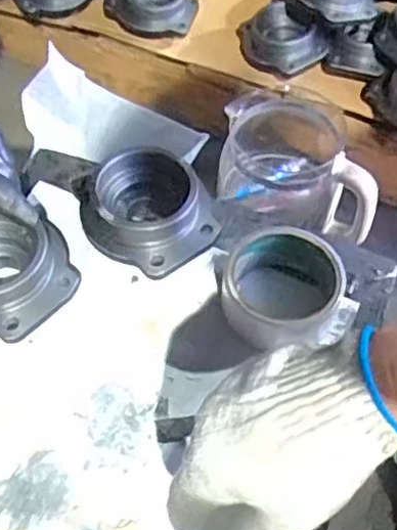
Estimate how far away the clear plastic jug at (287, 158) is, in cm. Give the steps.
Edge pixels: (220, 152), (378, 188)
Real span ≈ 20.5 cm
Span in pixels = sqrt((378 - 220)^2 + (188 - 152)^2) = 162 px
Focal length ≈ 660 px
Depth = focal length * real span / span in pixels = 660 * 20.5 / 162 = 83.5 cm
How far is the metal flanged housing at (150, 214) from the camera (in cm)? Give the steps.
Edge pixels: (111, 158), (181, 267)
Real span ≈ 10.4 cm
Span in pixels = sqrt((181 - 111)^2 + (267 - 158)^2) = 130 px
Depth = focal length * real span / span in pixels = 660 * 10.4 / 130 = 52.8 cm
